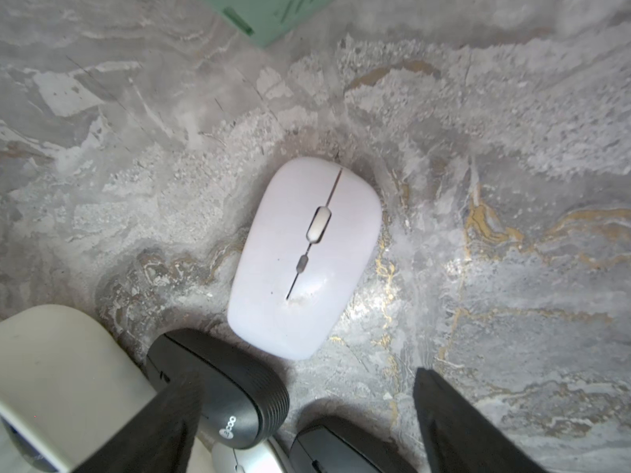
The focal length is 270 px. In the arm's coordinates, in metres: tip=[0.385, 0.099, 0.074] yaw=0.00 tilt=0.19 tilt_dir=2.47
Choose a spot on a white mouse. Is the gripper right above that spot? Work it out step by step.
White mouse: pixel (316, 227)
Spot straight below the gripper: (324, 314)
Error right in the image: about -0.005 m
Error up in the image: about 0.042 m
Image right, in the arm's axes = (cos(yaw), sin(yaw)) = (cos(0.00), sin(0.00)) = (1.000, 0.000)
Image up, in the arm's axes = (-sin(yaw), cos(yaw)) = (0.000, 1.000)
Move = error right * image right + error up * image up = -0.005 * (1.000, 0.000) + 0.042 * (0.000, 1.000) = (-0.005, 0.042) m
Target = tip + move = (0.385, 0.099) + (-0.005, 0.042) = (0.380, 0.141) m
Length of the move = sqrt((-0.005)^2 + 0.042^2) = 0.042 m
Lined up (within 0.02 m)? 0.042 >= 0.02, so no
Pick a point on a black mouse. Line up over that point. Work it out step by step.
Black mouse: pixel (244, 409)
Spot straight below the gripper: (324, 314)
Error right in the image: about -0.044 m
Error up in the image: about -0.064 m
Image right, in the arm's axes = (cos(yaw), sin(yaw)) = (cos(0.00), sin(0.00)) = (1.000, 0.000)
Image up, in the arm's axes = (-sin(yaw), cos(yaw)) = (0.000, 1.000)
Move = error right * image right + error up * image up = -0.044 * (1.000, 0.000) + (-0.064) * (0.000, 1.000) = (-0.044, -0.064) m
Target = tip + move = (0.385, 0.099) + (-0.044, -0.064) = (0.341, 0.035) m
Length of the move = sqrt((-0.044)^2 + (-0.064)^2) = 0.078 m
Already lined up (within 0.02 m)? 0.078 >= 0.02, so no
